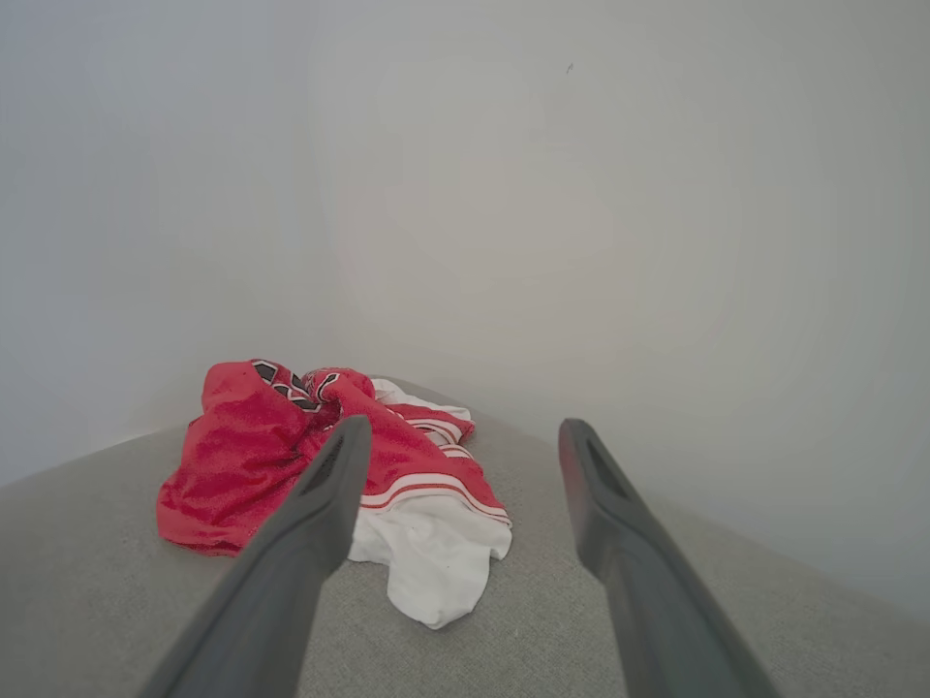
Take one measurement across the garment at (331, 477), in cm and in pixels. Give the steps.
Physical size ~ 24.7 cm
Opposite edges: (187, 430), (512, 537)
Apparent size = sqrt((512 - 187)**2 + (537 - 430)**2) = 342 px
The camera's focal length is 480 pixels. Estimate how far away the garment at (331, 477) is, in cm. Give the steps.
Distance = focal length * physical size / apparent size = 480 * 24.7 / 342 = 34.7 cm
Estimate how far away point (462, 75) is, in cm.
53.9
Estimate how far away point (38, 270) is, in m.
0.702
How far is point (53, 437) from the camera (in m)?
0.773
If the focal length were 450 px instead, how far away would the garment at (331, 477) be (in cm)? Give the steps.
Distance = focal length * physical size / apparent size = 450 * 24.7 / 342 = 32.5 cm
